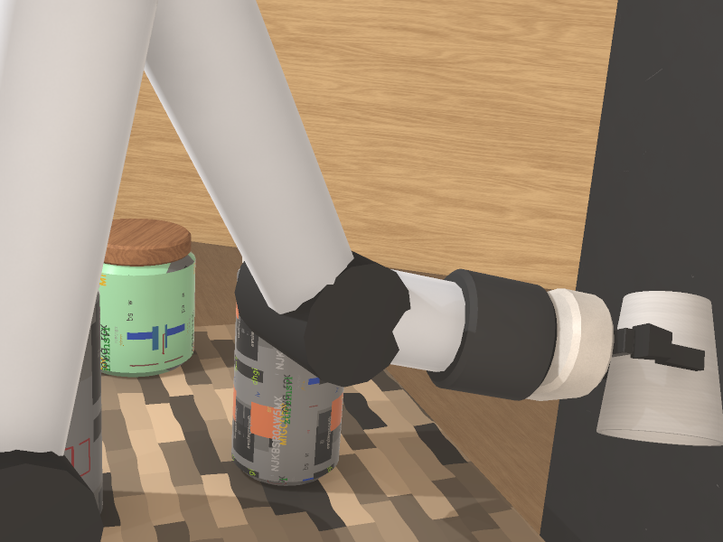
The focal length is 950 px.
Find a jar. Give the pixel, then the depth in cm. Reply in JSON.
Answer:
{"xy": [146, 298], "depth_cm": 67.7}

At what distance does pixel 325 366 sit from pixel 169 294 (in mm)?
262

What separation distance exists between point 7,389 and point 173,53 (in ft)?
0.414

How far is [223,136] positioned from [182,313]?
35.9 centimetres

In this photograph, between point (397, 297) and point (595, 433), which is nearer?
point (397, 297)

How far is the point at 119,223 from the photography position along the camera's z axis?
72.2 centimetres

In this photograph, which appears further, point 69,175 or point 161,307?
point 161,307

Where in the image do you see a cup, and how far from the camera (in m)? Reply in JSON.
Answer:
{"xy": [665, 386], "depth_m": 0.517}

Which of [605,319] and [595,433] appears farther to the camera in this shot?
[595,433]

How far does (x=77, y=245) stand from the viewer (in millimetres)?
301

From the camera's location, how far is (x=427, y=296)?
484 mm

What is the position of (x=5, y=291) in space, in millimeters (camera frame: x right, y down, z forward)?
(-110, 6, 294)

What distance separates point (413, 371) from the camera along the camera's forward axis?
8.220 ft

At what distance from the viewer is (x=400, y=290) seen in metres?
0.470

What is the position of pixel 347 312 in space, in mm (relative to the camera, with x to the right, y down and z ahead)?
(-7, 20, 454)

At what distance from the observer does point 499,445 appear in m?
2.141

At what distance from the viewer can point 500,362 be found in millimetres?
486

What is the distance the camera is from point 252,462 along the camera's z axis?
1.847 feet

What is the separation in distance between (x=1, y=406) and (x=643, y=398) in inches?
13.65
